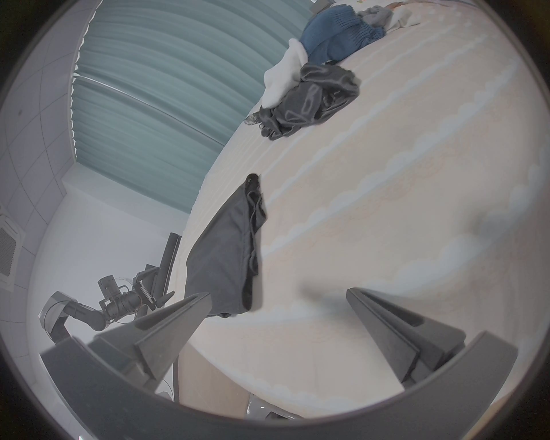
the surface at [286, 294] depth (from camera) = 13.0 cm
the surface at [236, 355] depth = 14.3 cm
distance from camera to the surface at [221, 326] = 19.2 cm
estimated 3D distance, the surface at [144, 218] to the surface at [221, 326] = 274.8 cm
